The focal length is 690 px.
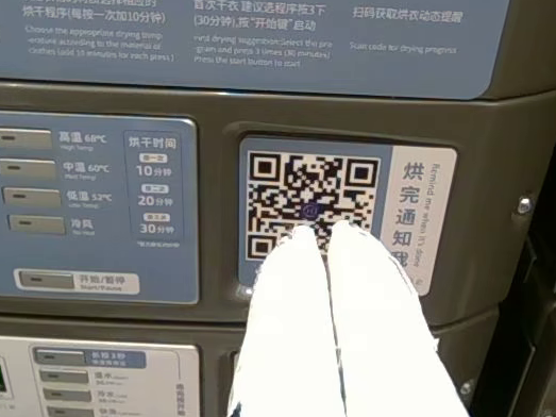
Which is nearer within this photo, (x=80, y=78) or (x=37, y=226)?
(x=80, y=78)

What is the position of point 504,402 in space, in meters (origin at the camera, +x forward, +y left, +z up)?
(0.454, -0.151, -0.129)

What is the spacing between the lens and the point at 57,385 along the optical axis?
0.399m

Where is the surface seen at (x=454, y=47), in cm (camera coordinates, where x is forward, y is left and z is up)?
(29.9, -7.4, 6.7)

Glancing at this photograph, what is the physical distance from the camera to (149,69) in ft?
0.984

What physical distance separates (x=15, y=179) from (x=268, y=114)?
4.85 inches

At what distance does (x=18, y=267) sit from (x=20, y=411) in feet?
0.366

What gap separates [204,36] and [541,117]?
16.2 centimetres

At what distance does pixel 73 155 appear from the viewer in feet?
1.052

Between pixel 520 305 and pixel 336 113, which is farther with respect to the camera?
pixel 520 305

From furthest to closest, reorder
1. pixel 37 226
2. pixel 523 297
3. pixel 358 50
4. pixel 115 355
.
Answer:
pixel 523 297 > pixel 115 355 > pixel 37 226 > pixel 358 50

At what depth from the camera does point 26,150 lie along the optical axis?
12.58 inches

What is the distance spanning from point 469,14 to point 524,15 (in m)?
0.024

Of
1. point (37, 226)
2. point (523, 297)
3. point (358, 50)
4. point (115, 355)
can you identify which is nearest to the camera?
point (358, 50)

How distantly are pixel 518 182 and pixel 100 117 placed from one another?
0.203 metres

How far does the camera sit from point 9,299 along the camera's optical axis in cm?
36.4

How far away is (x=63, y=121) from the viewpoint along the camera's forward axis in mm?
312

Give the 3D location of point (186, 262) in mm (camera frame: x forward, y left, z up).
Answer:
(352, 47, -28)

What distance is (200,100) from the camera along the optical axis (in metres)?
0.308

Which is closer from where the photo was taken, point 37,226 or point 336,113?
point 336,113

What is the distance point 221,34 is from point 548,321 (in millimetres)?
252

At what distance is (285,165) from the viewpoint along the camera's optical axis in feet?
1.072

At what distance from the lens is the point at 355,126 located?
0.316 metres
